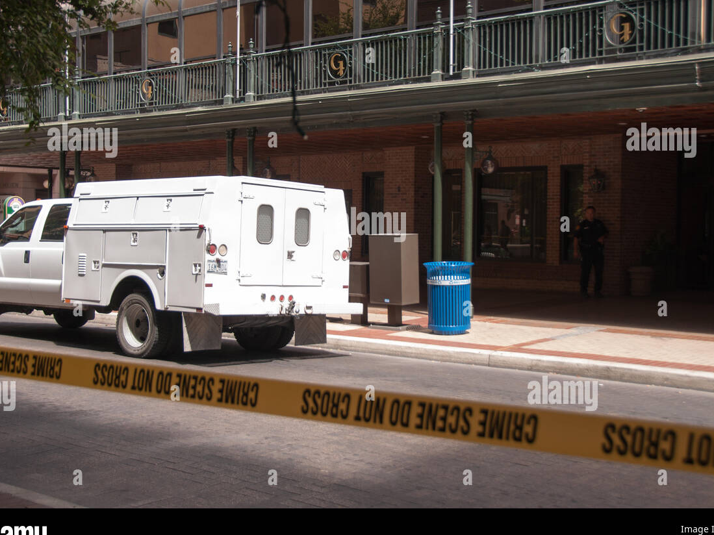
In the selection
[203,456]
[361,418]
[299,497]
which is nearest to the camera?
[361,418]

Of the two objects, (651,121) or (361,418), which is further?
(651,121)

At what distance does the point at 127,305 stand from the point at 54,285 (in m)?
1.86

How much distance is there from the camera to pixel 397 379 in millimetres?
9678

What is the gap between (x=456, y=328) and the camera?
12788 mm

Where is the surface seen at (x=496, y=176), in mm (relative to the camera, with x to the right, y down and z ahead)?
(3621, -2348, 21346)

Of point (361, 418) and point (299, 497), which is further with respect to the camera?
point (299, 497)

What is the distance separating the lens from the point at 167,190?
10.3 meters

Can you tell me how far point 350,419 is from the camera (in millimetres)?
4056

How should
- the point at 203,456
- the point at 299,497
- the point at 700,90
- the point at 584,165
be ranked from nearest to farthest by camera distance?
1. the point at 299,497
2. the point at 203,456
3. the point at 700,90
4. the point at 584,165

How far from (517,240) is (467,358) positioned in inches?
404

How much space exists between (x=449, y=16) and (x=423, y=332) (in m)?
7.01

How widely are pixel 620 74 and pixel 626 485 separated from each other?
29.0 feet

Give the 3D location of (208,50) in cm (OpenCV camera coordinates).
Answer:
(-366, -537, 2042)

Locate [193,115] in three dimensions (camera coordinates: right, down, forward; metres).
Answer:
(-3.72, -3.46, 18.91)

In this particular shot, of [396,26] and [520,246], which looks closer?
[396,26]

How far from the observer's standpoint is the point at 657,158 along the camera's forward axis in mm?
19284

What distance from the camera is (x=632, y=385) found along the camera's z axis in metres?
9.60

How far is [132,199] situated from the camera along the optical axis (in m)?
10.7

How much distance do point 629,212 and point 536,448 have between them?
53.4ft

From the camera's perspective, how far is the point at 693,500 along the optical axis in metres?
5.29

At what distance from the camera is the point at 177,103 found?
1997cm

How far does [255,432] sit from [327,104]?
34.8ft
